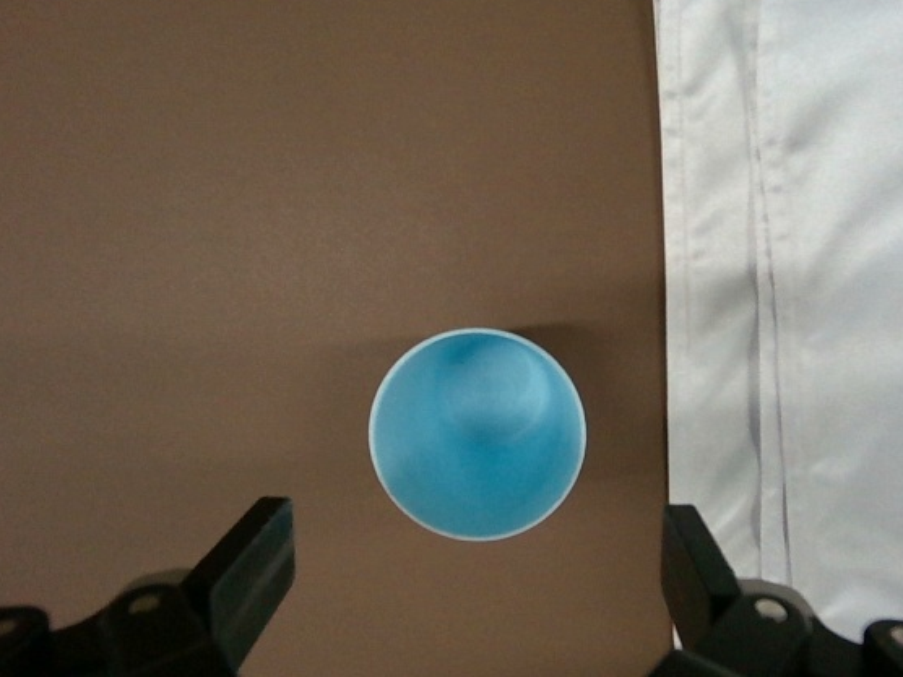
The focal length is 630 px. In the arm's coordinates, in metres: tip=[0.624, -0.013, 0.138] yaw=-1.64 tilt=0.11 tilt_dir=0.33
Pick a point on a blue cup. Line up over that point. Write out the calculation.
Blue cup: at (478, 416)
Going straight down, the gripper lands at: (509, 426)
Gap right in the image ≈ -0.015 m
Gap up in the image ≈ 0.005 m
Image right, in the arm's axes = (cos(yaw), sin(yaw)) = (cos(-1.64), sin(-1.64)) = (-0.069, -0.998)
Image up, in the arm's axes = (-sin(yaw), cos(yaw)) = (0.998, -0.069)
Move = gap right × image right + gap up × image up = -0.015 × (-0.069, -0.998) + 0.005 × (0.998, -0.069) = (0.006, 0.015) m
Goal = tip + move = (0.624, -0.013) + (0.006, 0.015) = (0.630, 0.002) m
Length of the move = √(0.006² + 0.015²) = 0.016 m
Lined up already (within 0.02 m)? 0.016 < 0.02, so yes
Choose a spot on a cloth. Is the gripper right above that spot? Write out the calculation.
Cloth: at (846, 59)
Going straight down, the gripper lands at: (509, 426)
Gap right in the image ≈ 0.160 m
Gap up in the image ≈ 0.170 m
Image right, in the arm's axes = (cos(yaw), sin(yaw)) = (cos(-1.64), sin(-1.64)) = (-0.069, -0.998)
Image up, in the arm's axes = (-sin(yaw), cos(yaw)) = (0.998, -0.069)
Move = gap right × image right + gap up × image up = 0.160 × (-0.069, -0.998) + 0.170 × (0.998, -0.069) = (0.159, -0.171) m
Goal = tip + move = (0.624, -0.013) + (0.159, -0.171) = (0.783, -0.184) m
Length of the move = √(0.159² + (-0.171)²) = 0.233 m
Lined up (within 0.02 m)? 0.233 ≥ 0.02, so no
